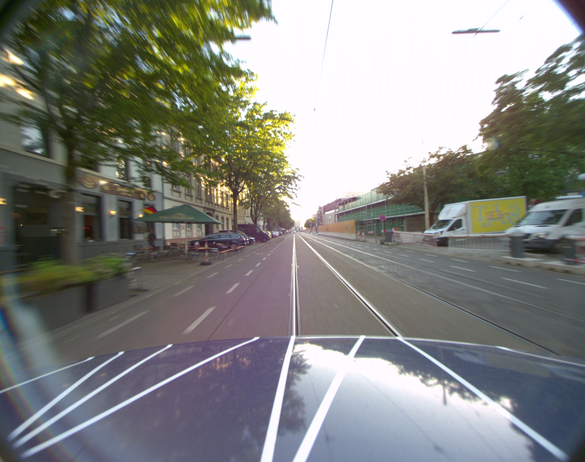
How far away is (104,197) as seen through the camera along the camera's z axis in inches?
452

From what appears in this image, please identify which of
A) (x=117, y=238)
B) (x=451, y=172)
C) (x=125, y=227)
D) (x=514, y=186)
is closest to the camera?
(x=117, y=238)

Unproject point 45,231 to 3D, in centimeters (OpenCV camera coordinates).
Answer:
(-1165, -10, 965)

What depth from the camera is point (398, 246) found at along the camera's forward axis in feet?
58.4

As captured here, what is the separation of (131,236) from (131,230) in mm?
426

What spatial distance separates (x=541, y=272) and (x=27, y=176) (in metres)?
19.7

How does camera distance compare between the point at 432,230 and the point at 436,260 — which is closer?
the point at 436,260

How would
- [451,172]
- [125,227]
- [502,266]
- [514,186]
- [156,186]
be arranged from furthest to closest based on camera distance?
[514,186], [451,172], [156,186], [125,227], [502,266]

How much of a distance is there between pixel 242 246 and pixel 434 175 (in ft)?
68.6

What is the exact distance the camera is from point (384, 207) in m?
35.7

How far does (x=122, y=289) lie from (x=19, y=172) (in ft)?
27.0

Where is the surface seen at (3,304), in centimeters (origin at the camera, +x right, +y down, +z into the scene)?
(-428, 105, 304)

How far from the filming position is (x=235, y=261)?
12.1 metres

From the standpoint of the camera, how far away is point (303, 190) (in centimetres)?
3021

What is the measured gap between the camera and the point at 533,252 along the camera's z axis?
11.0 meters

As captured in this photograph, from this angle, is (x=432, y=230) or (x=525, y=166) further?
(x=525, y=166)

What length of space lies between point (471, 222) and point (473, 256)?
17.8 ft

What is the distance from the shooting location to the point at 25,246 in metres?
9.64

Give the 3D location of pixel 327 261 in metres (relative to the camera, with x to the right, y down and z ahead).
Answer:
(1.72, 1.43, 10.41)

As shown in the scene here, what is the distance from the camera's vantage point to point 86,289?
3.84m

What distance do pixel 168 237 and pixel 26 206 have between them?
7.94 metres

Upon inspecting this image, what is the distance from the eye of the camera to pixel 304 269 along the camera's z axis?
8.59 meters

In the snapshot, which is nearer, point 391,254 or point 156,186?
point 391,254
